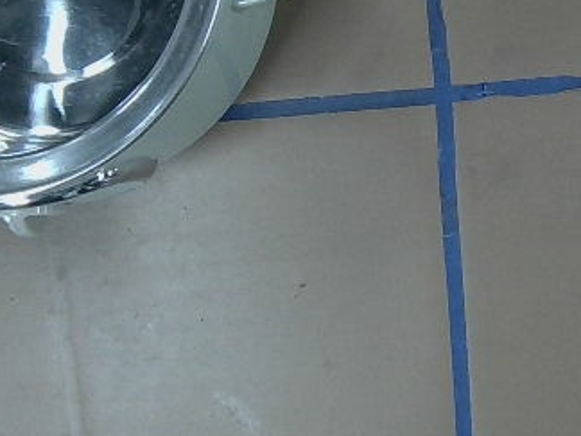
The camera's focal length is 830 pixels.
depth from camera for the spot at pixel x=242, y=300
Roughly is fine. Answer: Approximately 21in.
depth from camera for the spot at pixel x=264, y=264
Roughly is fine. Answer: Approximately 20in.
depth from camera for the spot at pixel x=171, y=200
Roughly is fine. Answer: Approximately 20in.
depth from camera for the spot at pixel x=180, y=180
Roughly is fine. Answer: Approximately 20in.
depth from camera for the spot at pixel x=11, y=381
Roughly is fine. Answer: Approximately 22in.
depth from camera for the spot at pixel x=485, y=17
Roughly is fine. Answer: Approximately 19in.
